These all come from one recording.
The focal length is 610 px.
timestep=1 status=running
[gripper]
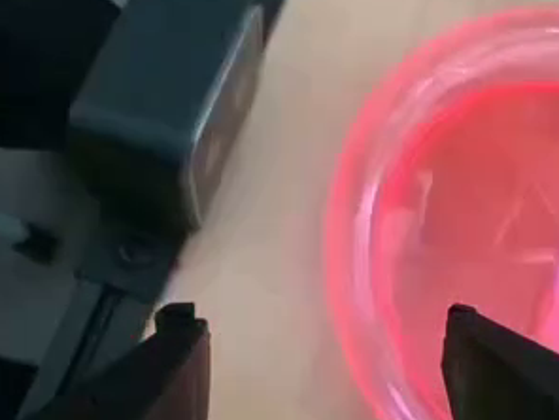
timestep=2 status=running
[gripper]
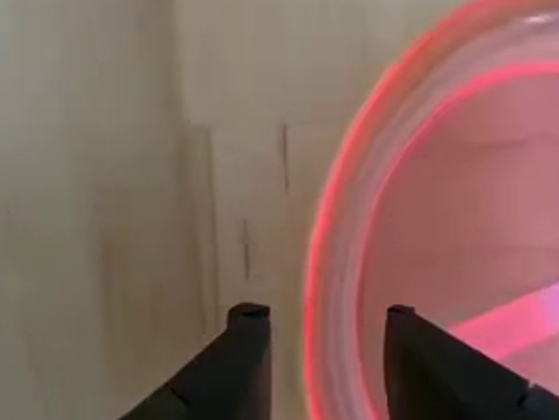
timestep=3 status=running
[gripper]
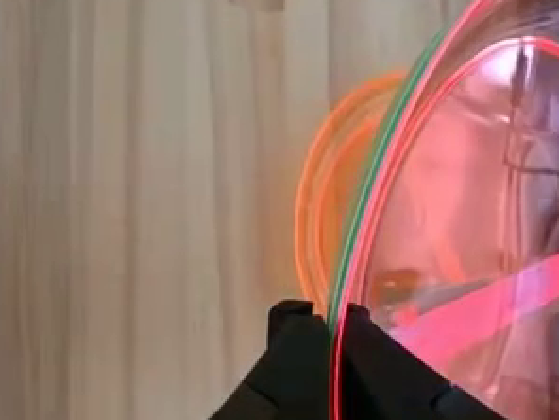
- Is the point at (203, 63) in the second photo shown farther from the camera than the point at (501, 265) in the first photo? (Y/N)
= N
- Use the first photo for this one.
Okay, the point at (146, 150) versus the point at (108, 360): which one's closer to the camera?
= point at (146, 150)
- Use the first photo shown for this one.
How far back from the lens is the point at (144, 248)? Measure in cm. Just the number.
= 15.6
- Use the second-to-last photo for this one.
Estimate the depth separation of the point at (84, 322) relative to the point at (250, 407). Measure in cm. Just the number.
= 4.6
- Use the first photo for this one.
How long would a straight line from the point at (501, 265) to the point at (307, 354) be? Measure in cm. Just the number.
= 6.2
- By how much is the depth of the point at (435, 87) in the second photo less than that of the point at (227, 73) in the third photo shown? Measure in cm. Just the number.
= 11.7
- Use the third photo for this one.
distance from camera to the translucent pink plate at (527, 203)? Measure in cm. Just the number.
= 15.2
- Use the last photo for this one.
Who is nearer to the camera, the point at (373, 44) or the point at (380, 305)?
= point at (380, 305)
